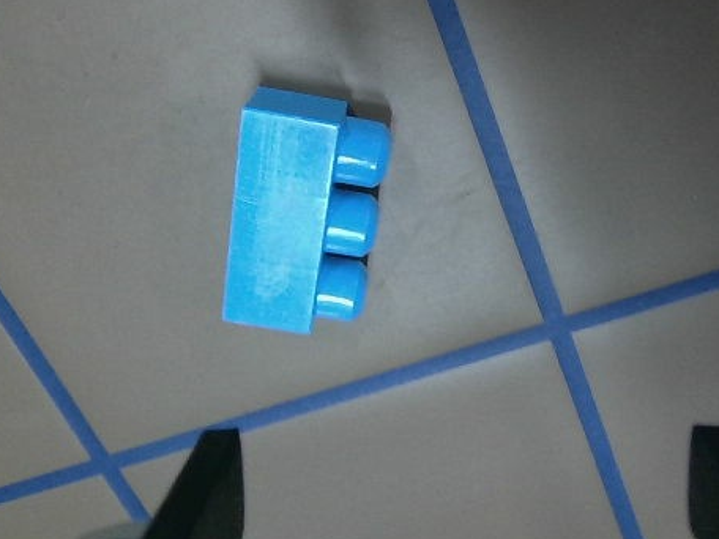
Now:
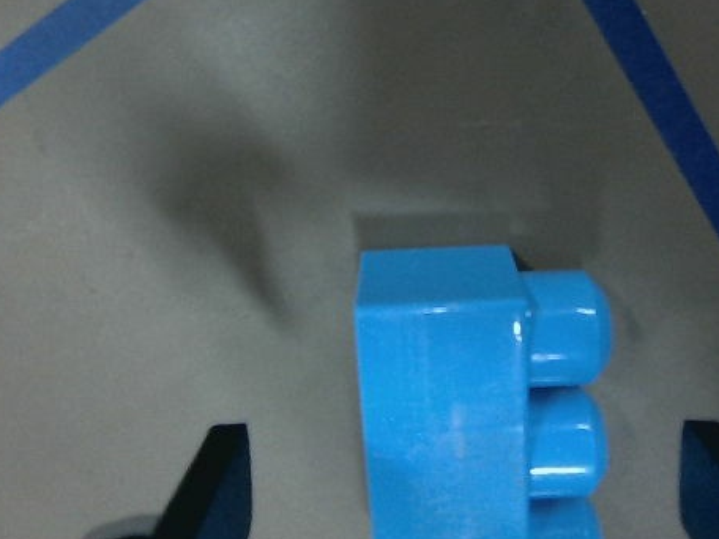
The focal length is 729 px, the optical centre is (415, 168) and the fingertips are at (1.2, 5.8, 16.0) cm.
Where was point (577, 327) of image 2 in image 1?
[369, 149]
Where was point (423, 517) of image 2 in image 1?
[260, 243]
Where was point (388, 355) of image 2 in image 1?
[256, 138]
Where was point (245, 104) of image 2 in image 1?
out of view
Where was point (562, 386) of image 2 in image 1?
[355, 186]
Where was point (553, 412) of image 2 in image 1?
[348, 202]
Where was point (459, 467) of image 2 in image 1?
[286, 216]
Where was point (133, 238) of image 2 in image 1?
[118, 46]
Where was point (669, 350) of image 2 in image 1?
[433, 190]
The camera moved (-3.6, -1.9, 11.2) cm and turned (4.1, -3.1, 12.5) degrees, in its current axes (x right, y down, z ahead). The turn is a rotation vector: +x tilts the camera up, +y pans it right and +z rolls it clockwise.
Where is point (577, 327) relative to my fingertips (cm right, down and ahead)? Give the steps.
In image 1: (369, 149)
Lens distortion: small
Without the rotation = (369, 149) rotated by (-4.1, 3.1, -12.5) degrees = (411, 207)
Parallax in x = 411 - 577 = -166 px
Pixels from centre = 411 - 415 = -4 px
Depth = (focal length * move right - pixels from centre * move ahead) / parallax = (729 * (-3.6) - (-4) * 11.2) / (-166) = (-2624.4 - (-44.8)) / (-166) = -2579.6 / (-166) = 15.5 cm
Right of the camera = (x - centre x) * depth / focal length = (577 - 415) * 15.5 / 729 = 3.4 cm
Down from the camera = (y - centre y) * depth / focal length = (327 - 168) * 15.5 / 729 = 3.4 cm
Offset = (right, down, depth) - fingertips = (3.4, 3.4, 15.5) - (1.2, 5.8, 16.0) = (2.2, -2.4, -0.5) cm
Between the fingers? no
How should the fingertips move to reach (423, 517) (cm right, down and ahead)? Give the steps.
In image 1: (260, 243)
Lens distortion: small
Without the rotation = (260, 243) rotated by (-4.1, 3.1, -12.5) degrees = (325, 323)
Parallax in y = 323 - 517 = -194 px
Pixels from centre = 323 - 168 = 155 px
Depth = (focal length * move down - pixels from centre * move ahead) / parallax = (729 * (-1.9) - 155 * 11.2) / (-194) = (-1385.1 - 1736) / (-194) = -3121.1 / (-194) = 16.1 cm
Right of the camera = (x - centre x) * depth / focal length = (423 - 415) * 16.1 / 729 = 0.2 cm
Down from the camera = (y - centre y) * depth / focal length = (517 - 168) * 16.1 / 729 = 7.7 cm
Offset = (right, down, depth) - fingertips = (0.2, 7.7, 16.1) - (1.2, 5.8, 16.0) = (-1.0, 1.9, 0.1) cm
Between the fingers? no
